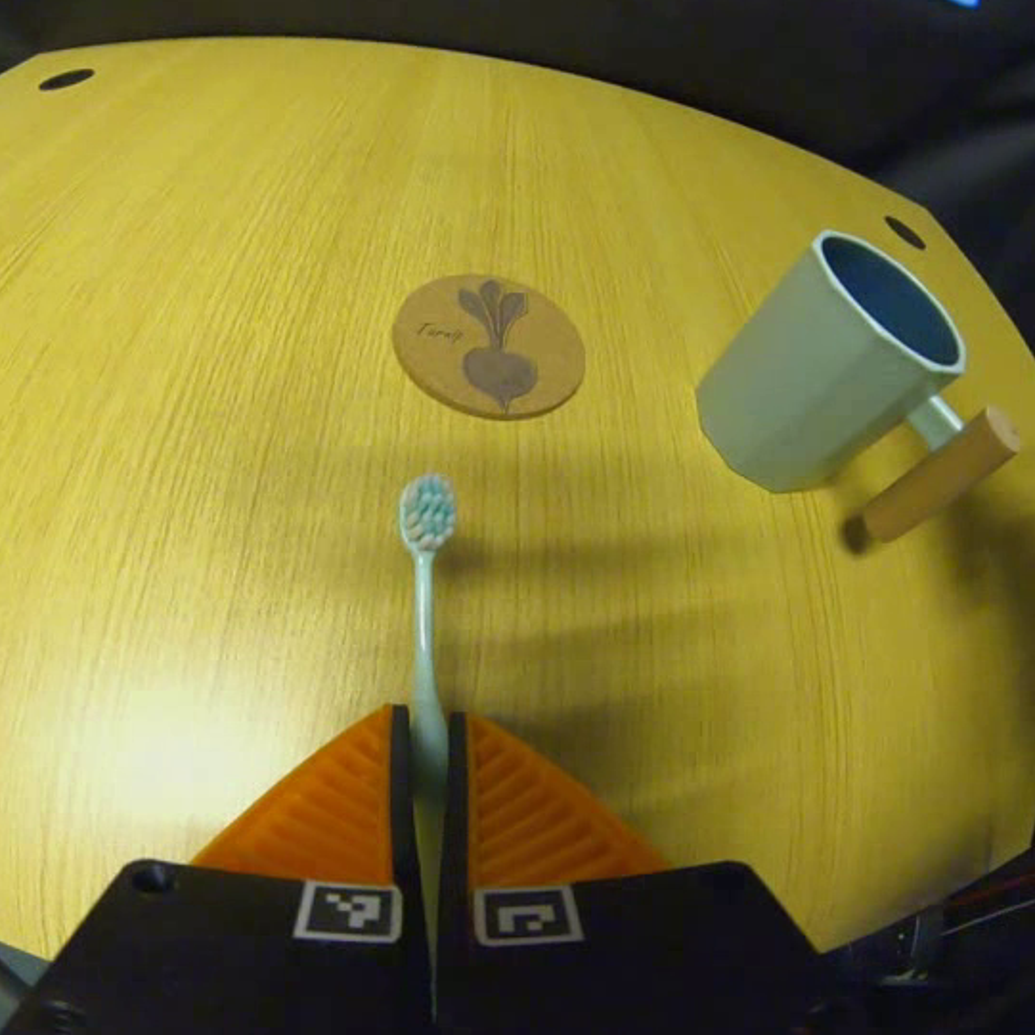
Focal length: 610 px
- Camera distance of the cup at pixel column 842, row 362?
- 0.167 m.
- What's the distance to the round coaster at pixel column 484, row 333 from the camera position?
- 0.246 m.
- Test: the round coaster at pixel column 484, row 333 width greater than 0.2 m? Yes or no?
- No.
